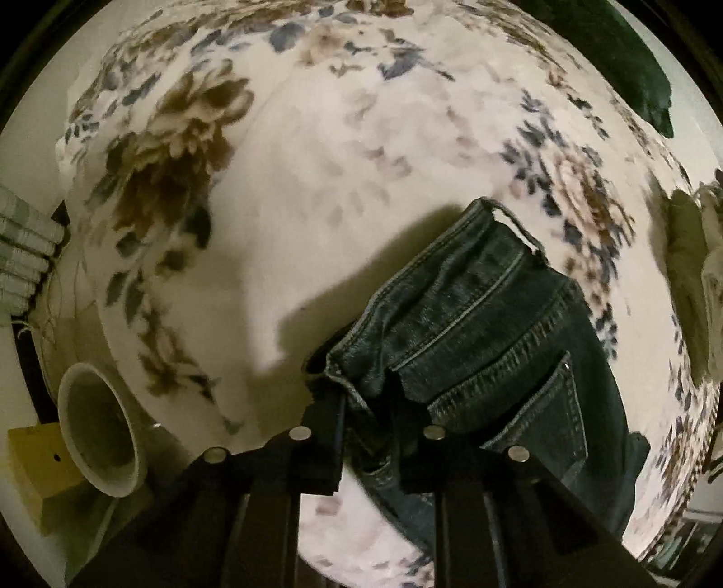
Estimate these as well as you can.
camera-to-white floral bedspread located at <316, 190> distance: 15 centimeters
point <499, 183> camera distance: 16 centimeters
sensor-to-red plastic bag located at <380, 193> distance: Not in view
point <526, 145> range from camera: 17 centimeters
